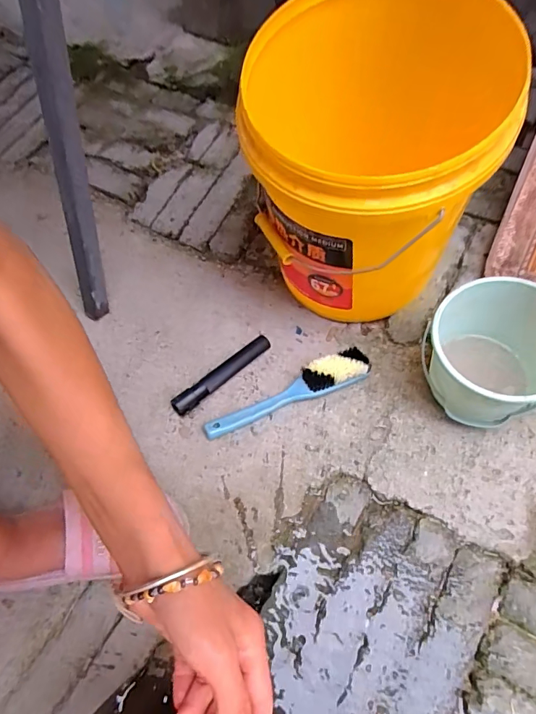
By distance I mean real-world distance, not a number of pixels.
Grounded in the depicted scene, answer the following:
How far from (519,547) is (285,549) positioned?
10.11 inches

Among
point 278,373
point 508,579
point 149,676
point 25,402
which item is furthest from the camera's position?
point 278,373

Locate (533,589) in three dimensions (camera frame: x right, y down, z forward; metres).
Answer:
(0.284, 0.251, 0.436)

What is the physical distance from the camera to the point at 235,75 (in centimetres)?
89.3

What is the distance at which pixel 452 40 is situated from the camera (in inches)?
21.24

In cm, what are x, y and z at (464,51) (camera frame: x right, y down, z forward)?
(21.4, -32.2, 54.1)

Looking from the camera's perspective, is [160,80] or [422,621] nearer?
[422,621]

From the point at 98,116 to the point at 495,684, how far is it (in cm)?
105.3

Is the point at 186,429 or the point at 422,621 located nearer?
the point at 422,621

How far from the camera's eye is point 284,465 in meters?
0.524

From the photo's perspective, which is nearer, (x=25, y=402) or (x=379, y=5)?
(x=25, y=402)

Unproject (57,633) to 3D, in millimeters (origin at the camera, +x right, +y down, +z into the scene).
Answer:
(-225, 298, 423)

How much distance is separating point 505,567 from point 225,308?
485 millimetres

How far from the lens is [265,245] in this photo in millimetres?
713

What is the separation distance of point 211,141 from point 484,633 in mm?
841

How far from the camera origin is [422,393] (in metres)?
0.575

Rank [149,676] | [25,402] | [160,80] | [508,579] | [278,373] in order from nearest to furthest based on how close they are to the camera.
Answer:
[25,402] < [149,676] < [508,579] < [278,373] < [160,80]

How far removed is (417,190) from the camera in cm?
41.6

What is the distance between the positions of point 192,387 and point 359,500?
0.829 ft

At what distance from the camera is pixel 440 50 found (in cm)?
55.3

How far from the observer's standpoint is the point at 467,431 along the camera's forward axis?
537 mm

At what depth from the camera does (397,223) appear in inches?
17.44

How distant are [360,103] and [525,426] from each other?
1.537 feet
